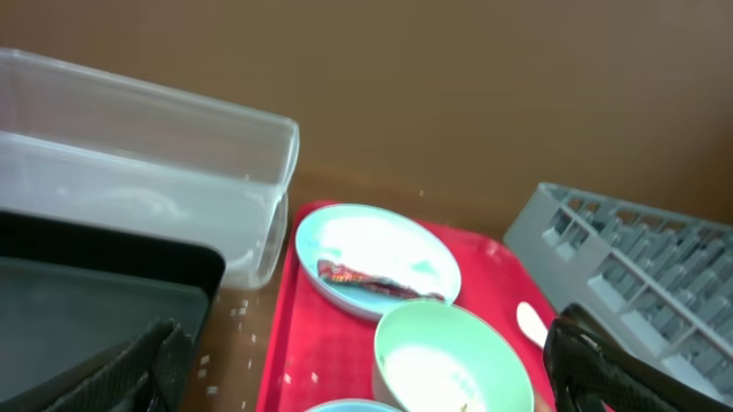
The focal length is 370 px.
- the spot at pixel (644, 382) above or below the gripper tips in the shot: below
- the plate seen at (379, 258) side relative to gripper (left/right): right
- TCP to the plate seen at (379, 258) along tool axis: 288 millimetres
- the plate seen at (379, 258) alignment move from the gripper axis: right 14 millimetres, down 169 millimetres
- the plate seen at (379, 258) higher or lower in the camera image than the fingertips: higher
